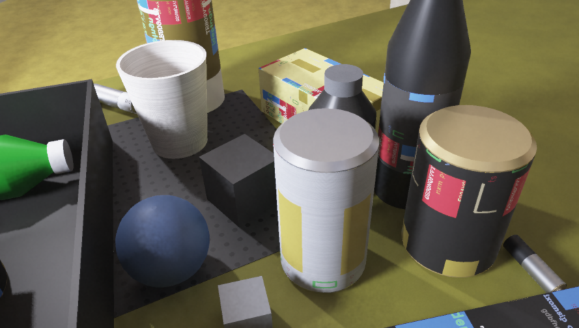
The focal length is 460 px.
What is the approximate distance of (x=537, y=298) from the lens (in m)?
0.319

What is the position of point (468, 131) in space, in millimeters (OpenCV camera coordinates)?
(119, -21, 307)

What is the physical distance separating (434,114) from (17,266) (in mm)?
339

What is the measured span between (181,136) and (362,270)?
0.221m

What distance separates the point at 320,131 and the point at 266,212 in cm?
14.0

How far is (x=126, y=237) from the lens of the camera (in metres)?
0.314

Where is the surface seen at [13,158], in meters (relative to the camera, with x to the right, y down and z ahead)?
(-0.238, -0.004, 0.400)

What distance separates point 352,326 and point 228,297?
3.48 inches

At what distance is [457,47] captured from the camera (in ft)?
1.050

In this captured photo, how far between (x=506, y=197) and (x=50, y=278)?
33.4 cm

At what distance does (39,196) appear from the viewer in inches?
16.94

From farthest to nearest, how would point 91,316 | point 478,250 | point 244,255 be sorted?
point 244,255 > point 478,250 > point 91,316

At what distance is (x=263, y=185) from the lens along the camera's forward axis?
39.2cm

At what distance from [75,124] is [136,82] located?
0.109 m

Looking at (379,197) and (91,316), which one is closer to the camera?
(91,316)

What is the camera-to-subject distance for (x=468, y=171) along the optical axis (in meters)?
0.285

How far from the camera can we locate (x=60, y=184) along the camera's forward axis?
0.443m

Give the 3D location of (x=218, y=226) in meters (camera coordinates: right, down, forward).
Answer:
(-0.061, 0.054, 0.397)

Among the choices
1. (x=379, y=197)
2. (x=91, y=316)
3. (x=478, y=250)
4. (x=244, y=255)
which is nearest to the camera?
(x=91, y=316)

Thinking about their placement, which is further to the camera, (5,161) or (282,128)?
(5,161)

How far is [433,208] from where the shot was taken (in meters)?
0.317

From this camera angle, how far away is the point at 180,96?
16.70 inches

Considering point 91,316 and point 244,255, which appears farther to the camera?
point 244,255
